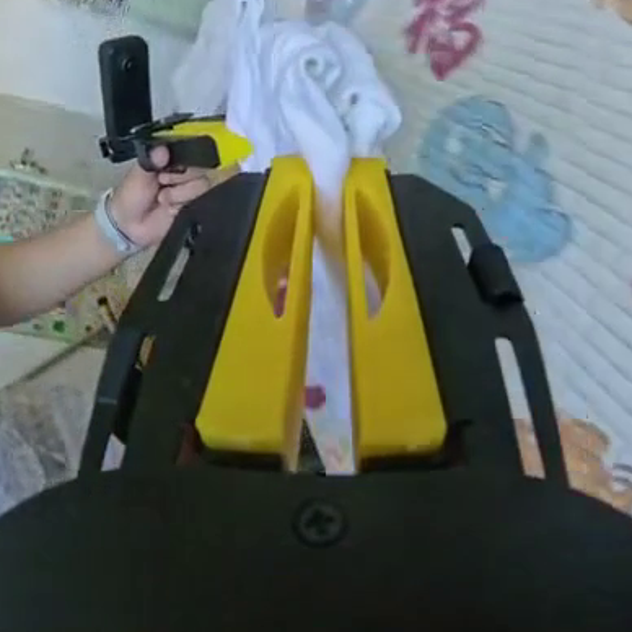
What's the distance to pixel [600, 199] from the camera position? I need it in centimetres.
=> Maybe 22.7 centimeters.
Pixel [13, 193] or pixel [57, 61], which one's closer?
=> Pixel [13, 193], by the look of it.
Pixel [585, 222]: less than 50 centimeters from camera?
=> yes
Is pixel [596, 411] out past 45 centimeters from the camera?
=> no
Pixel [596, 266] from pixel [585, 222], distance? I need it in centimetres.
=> Around 2.7 centimeters, point to point.
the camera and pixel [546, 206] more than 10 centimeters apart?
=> yes
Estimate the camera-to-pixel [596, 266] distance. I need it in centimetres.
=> About 23.2 centimeters.
